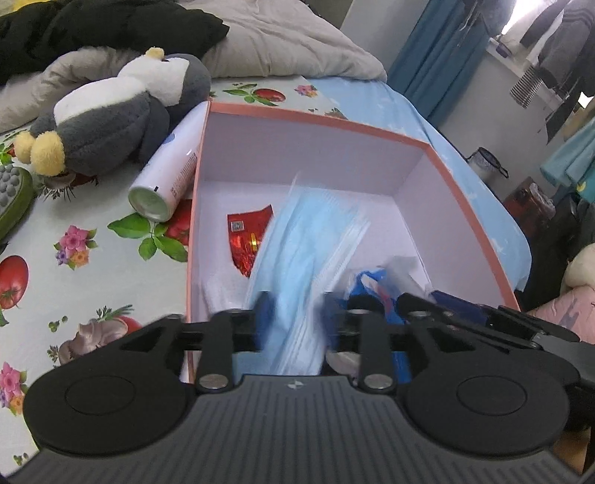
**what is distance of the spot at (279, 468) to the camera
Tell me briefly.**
35 millimeters from the camera.

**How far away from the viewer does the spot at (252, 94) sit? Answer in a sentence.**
It's roughly 516 millimeters from the lens.

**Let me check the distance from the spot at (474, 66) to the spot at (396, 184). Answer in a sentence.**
It comes to 2011 millimeters.

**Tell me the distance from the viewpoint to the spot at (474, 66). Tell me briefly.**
About 1508 millimeters from the camera.

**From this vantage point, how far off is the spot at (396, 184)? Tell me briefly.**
Roughly 417 millimeters from the viewpoint.

